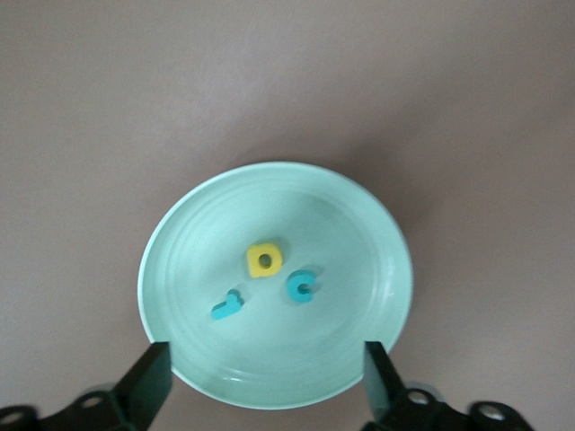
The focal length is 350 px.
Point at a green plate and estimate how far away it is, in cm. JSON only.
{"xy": [282, 354], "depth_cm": 28.5}
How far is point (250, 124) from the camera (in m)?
0.243
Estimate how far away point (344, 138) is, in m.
0.250
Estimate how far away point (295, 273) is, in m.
0.266
